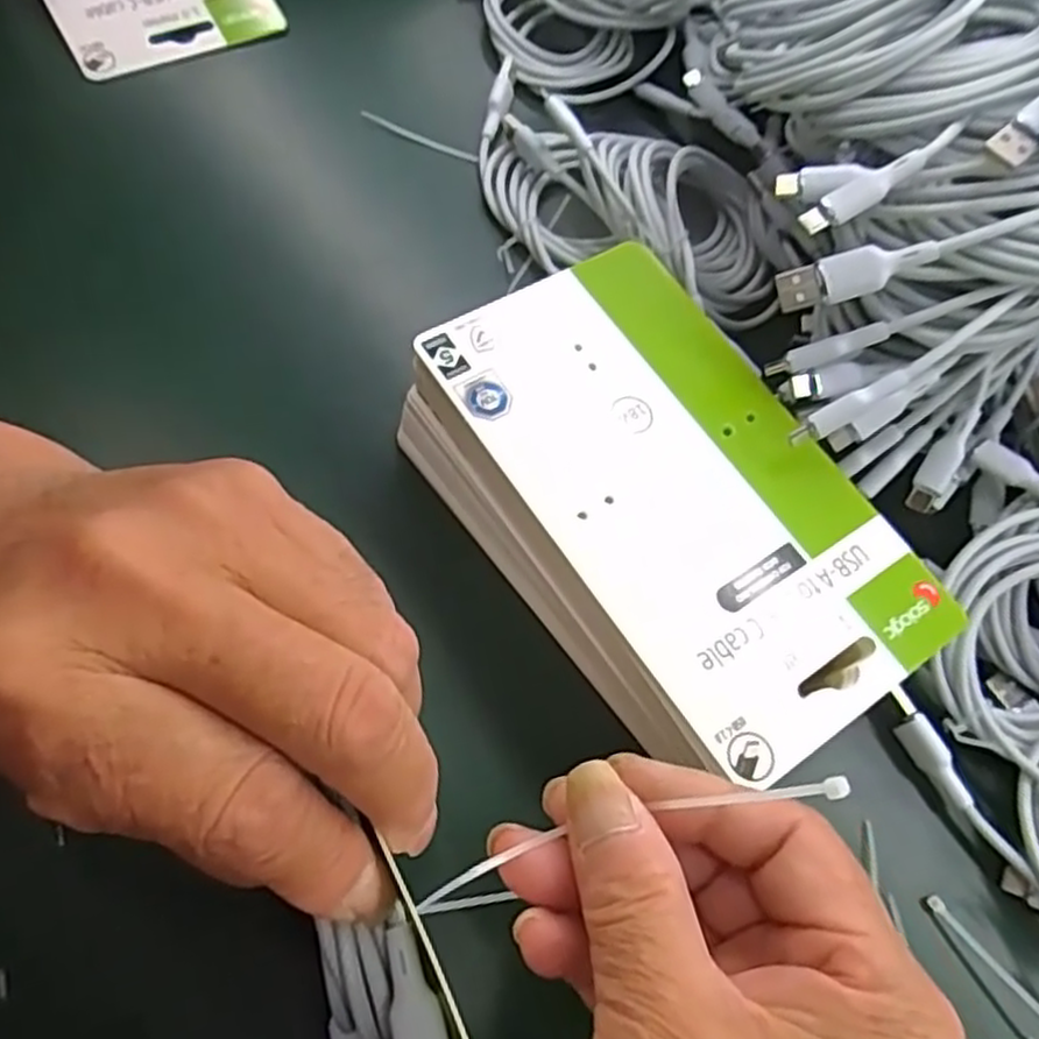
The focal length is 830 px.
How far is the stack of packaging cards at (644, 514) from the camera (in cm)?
29.0
